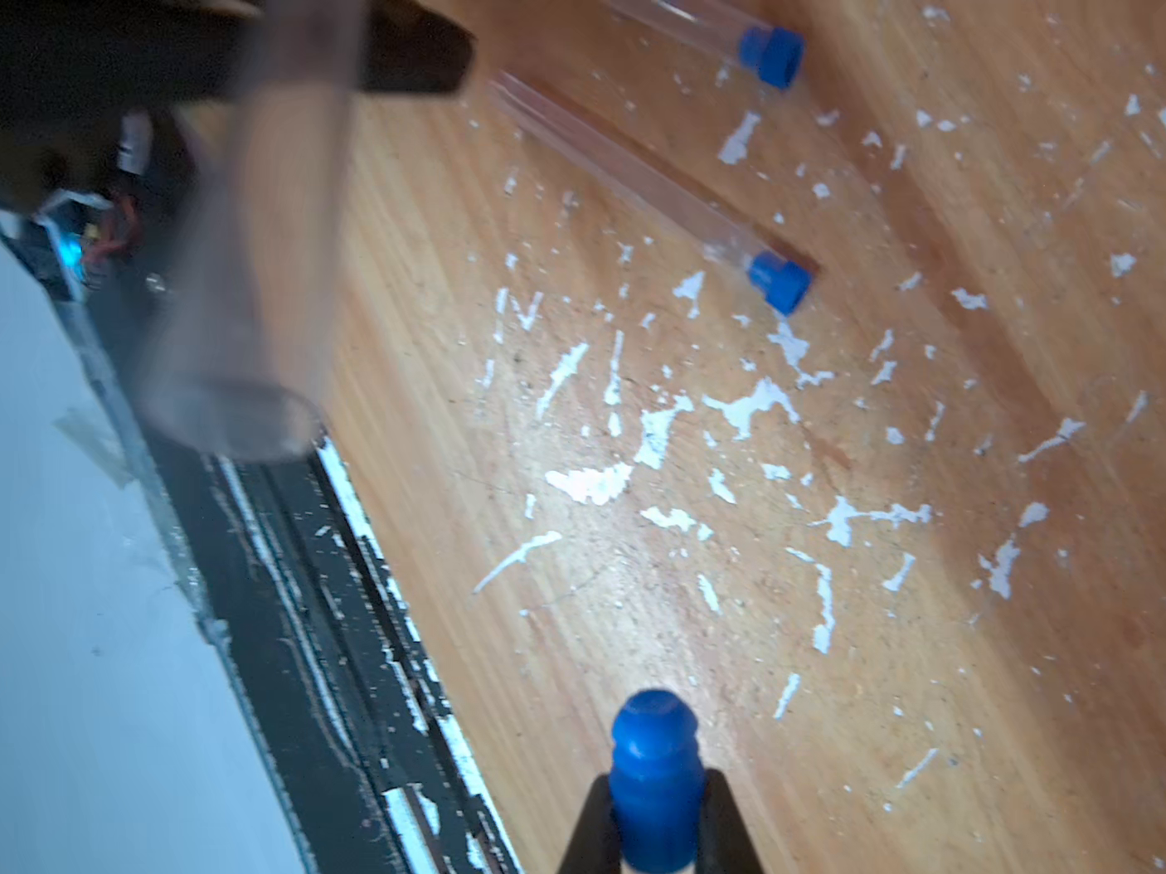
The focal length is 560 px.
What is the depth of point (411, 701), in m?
0.28
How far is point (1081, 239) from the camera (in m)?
0.18
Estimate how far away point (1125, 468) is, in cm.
18.4
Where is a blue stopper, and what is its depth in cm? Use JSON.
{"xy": [654, 781], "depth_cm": 8.4}
